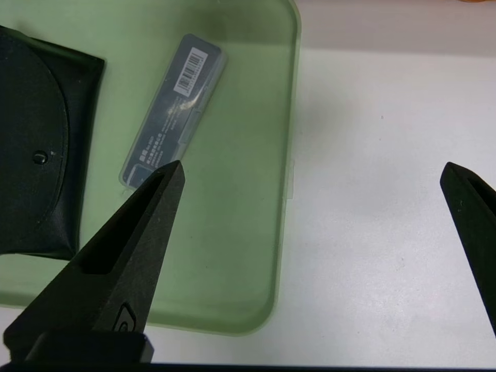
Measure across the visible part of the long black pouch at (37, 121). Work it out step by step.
Physical span ≈ 16.0 cm
Opposite edges: (24, 253), (46, 42)
Span in pixels = sqrt((46 - 24)^2 + (253 - 42)^2) = 212 px
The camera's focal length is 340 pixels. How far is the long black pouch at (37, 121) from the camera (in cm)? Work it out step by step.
Depth = focal length * physical span / span in pixels = 340 * 16.0 / 212 = 25.7 cm
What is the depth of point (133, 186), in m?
0.257
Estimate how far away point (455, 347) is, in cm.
26.1
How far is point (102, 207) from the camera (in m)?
0.275
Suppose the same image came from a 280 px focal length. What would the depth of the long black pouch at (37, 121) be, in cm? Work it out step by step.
Depth = focal length * physical span / span in pixels = 280 * 16.0 / 212 = 21.1 cm
